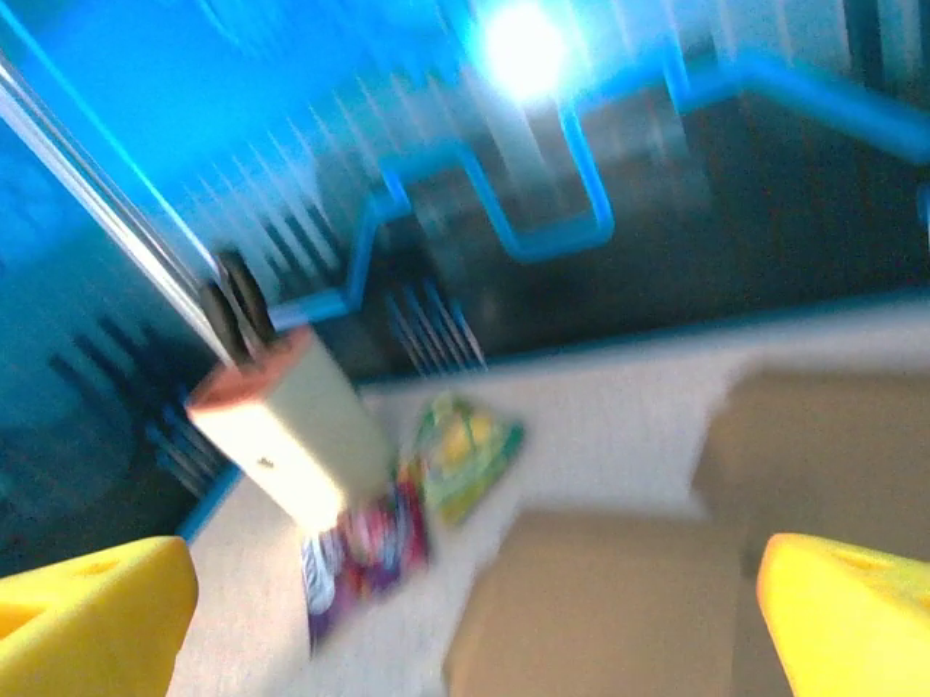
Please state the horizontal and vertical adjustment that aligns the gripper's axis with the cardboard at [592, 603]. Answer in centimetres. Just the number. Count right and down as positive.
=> [+9.7, +30.4]
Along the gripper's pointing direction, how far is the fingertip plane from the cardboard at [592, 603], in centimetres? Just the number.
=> 24.8
